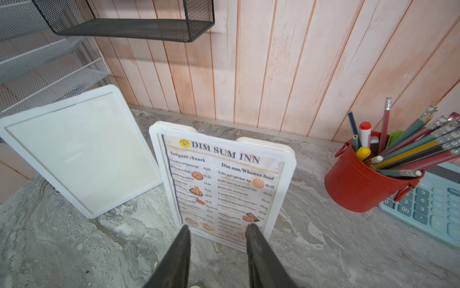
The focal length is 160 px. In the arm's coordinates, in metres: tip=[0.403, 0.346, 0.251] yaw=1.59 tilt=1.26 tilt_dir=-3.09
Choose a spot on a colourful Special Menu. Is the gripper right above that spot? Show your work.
Colourful Special Menu: at (222, 179)
Going straight down, the gripper lands at: (235, 286)
Gap right in the image ≈ -0.005 m
Gap up in the image ≈ 0.080 m
Image right, in the arm's axes = (cos(yaw), sin(yaw)) = (cos(1.59), sin(1.59)) = (-0.019, 1.000)
Image up, in the arm's axes = (-sin(yaw), cos(yaw)) = (-1.000, -0.019)
Move = gap right × image right + gap up × image up = -0.005 × (-0.019, 1.000) + 0.080 × (-1.000, -0.019) = (-0.080, -0.007) m
New position = tip + move = (0.403, 0.346) + (-0.080, -0.007) = (0.323, 0.339) m
Distance to move = √((-0.080)² + (-0.007)²) = 0.080 m
Lined up (within 0.02 m)? 0.080 ≥ 0.02, so no
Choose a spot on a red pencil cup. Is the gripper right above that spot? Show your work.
Red pencil cup: at (358, 187)
Going straight down, the gripper lands at: (235, 286)
Gap right in the image ≈ 0.224 m
Gap up in the image ≈ 0.116 m
Image right, in the arm's axes = (cos(yaw), sin(yaw)) = (cos(1.59), sin(1.59)) = (-0.019, 1.000)
Image up, in the arm's axes = (-sin(yaw), cos(yaw)) = (-1.000, -0.019)
Move = gap right × image right + gap up × image up = 0.224 × (-0.019, 1.000) + 0.116 × (-1.000, -0.019) = (-0.120, 0.222) m
New position = tip + move = (0.403, 0.346) + (-0.120, 0.222) = (0.283, 0.568) m
Distance to move = √((-0.120)² + 0.222²) = 0.252 m
Lined up (within 0.02 m)? 0.252 ≥ 0.02, so no
